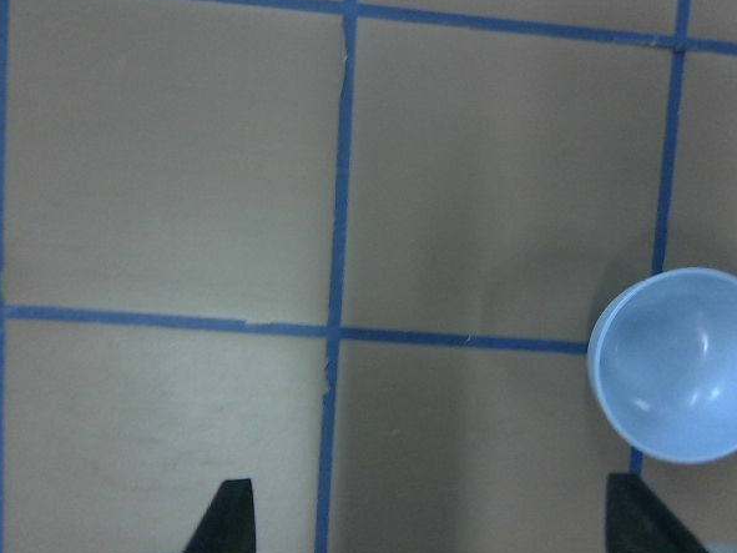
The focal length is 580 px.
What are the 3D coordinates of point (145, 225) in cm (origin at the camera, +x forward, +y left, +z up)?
(42.1, 16.1, 3.7)

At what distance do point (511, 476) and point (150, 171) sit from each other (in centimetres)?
35.2

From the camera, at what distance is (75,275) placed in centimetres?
42.1

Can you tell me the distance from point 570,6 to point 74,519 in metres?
0.528

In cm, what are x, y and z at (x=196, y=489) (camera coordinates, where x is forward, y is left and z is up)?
(43.5, 12.9, -16.0)

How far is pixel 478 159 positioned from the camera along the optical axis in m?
0.426

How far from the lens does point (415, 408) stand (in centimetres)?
43.6

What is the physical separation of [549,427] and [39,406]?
1.249 ft

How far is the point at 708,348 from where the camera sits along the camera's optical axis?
430mm

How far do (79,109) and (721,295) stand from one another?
1.545 feet

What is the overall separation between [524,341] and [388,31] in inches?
9.80

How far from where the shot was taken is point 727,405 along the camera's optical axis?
16.43 inches

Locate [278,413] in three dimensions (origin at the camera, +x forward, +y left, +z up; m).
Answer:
(0.433, 0.067, -0.103)

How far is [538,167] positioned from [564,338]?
0.131m

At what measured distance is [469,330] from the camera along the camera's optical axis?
43.4 cm

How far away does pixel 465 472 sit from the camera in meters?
0.441

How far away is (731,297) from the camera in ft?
1.300

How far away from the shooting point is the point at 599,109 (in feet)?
1.402
